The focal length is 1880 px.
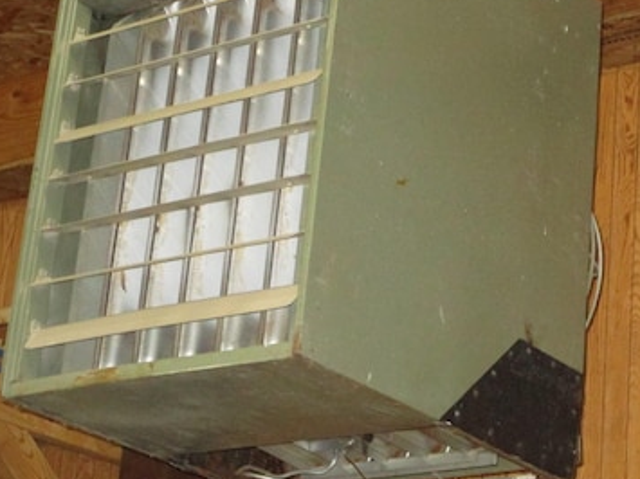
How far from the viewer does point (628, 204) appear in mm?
3000

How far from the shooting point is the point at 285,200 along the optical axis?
2273 millimetres

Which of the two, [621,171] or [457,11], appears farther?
[621,171]

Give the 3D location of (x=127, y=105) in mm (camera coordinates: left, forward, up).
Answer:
(257, 2517, 179)

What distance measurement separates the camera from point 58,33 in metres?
2.54

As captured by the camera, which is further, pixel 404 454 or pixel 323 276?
pixel 404 454

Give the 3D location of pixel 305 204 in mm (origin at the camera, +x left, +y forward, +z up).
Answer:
(17, 2170, 41)

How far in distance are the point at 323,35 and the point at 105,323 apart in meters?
0.45

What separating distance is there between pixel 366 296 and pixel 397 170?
175 millimetres

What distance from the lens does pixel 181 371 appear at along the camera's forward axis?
2.23 m

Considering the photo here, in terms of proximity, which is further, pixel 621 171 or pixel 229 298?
pixel 621 171

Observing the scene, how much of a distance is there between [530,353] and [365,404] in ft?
1.02

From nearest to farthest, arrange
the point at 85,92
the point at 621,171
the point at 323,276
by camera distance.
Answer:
the point at 323,276 < the point at 85,92 < the point at 621,171

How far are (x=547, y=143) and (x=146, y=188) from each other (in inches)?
21.9

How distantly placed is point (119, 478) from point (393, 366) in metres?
1.29

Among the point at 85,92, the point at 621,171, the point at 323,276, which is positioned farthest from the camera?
the point at 621,171

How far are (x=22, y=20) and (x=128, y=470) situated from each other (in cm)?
87

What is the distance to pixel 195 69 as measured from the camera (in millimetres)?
2480

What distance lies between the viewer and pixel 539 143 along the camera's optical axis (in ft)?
8.39

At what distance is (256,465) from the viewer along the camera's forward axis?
8.96 feet

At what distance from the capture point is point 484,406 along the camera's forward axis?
7.79 ft

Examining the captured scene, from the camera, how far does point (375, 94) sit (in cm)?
227

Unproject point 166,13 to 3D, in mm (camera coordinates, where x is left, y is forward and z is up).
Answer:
(204, 2517, 302)
